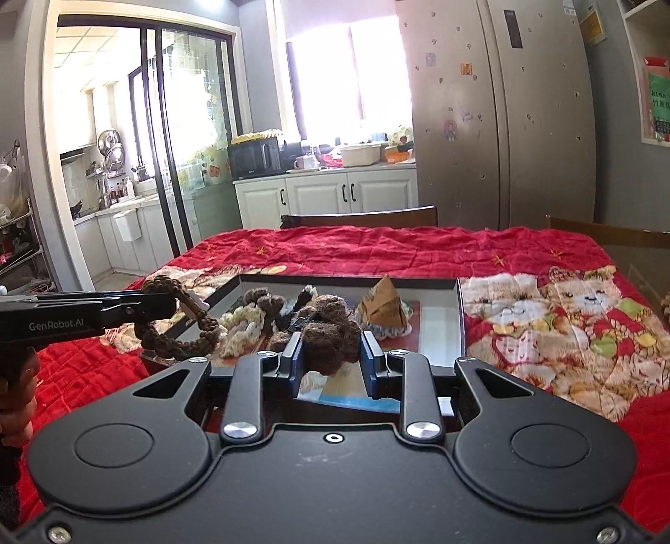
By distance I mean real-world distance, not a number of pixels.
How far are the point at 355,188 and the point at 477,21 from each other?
48.15 inches

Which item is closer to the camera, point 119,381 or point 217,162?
point 119,381

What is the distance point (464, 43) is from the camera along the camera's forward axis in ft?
3.417

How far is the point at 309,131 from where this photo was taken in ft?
7.728

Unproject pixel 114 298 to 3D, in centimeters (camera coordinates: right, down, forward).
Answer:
(-13.6, 2.2, 15.9)

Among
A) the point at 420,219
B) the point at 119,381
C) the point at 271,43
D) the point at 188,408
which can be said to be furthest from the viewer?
the point at 271,43

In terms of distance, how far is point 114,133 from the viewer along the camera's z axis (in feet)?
9.836

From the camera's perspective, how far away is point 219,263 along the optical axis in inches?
24.84

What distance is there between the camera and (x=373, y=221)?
867 mm

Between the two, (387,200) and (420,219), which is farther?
(387,200)

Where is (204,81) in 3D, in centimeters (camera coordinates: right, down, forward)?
(-102.0, -143.7, 200.3)

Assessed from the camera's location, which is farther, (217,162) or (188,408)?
(217,162)

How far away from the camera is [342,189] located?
1.931 meters

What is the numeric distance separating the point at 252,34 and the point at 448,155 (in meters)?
2.029

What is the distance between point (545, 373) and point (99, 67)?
4124 mm

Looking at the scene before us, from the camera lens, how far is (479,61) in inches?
41.56

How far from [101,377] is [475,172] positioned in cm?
147.0

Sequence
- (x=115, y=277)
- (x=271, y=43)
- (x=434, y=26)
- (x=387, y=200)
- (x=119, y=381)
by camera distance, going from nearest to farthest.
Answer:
(x=119, y=381)
(x=434, y=26)
(x=387, y=200)
(x=271, y=43)
(x=115, y=277)

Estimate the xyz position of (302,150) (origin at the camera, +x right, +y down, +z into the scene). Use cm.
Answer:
(-23.0, -85.7, 223.5)

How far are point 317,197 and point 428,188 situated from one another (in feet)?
2.723

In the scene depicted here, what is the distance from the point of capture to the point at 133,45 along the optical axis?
83.35 inches

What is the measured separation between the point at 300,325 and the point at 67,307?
0.417 feet

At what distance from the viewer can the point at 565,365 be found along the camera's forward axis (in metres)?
0.234
